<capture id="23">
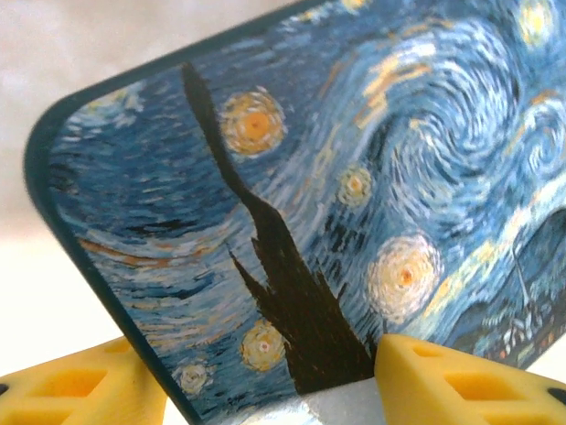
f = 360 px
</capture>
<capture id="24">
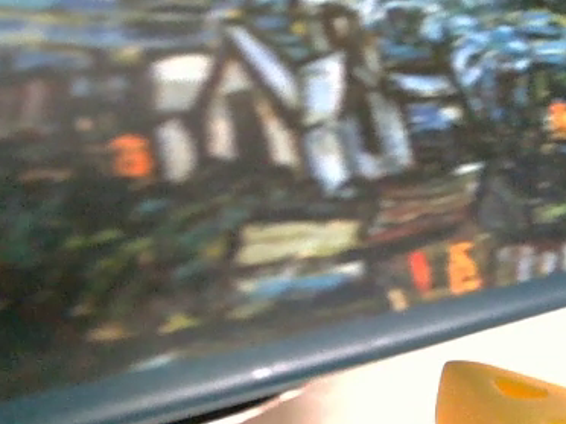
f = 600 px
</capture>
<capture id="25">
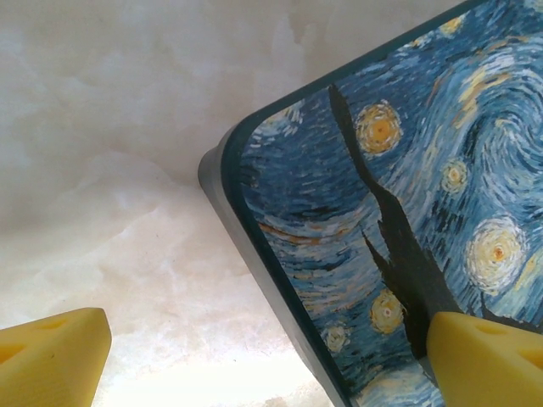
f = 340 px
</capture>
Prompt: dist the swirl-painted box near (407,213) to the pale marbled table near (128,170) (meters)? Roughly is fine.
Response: 0.10

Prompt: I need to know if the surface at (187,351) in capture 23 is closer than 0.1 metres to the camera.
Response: yes

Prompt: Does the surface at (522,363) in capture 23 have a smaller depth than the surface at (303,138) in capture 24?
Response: no

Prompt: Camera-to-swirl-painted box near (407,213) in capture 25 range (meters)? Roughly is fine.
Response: 0.09

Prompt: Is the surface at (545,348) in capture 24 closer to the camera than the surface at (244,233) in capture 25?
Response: no

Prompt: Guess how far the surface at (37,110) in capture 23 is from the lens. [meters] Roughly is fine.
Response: 0.12

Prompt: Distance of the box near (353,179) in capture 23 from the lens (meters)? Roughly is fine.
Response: 0.08

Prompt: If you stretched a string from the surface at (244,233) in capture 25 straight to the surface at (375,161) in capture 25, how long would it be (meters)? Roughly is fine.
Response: 0.04

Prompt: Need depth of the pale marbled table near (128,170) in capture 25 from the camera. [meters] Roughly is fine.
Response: 0.13

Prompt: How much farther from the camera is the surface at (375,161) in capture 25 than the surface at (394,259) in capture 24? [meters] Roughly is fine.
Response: 0.04

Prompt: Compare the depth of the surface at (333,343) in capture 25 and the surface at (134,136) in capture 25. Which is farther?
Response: surface at (134,136) in capture 25

